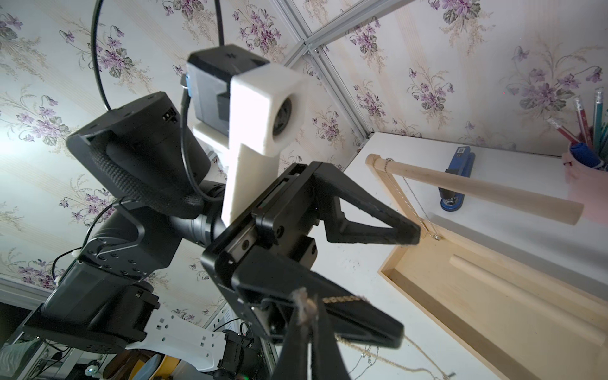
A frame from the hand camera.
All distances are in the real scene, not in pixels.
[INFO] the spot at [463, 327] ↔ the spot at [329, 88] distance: 725 mm
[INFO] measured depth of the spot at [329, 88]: 782 mm
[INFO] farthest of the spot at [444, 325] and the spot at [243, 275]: the spot at [444, 325]
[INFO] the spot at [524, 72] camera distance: 372 mm
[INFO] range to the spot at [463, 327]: 356 mm
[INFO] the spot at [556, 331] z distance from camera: 294 mm
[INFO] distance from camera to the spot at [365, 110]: 799 mm
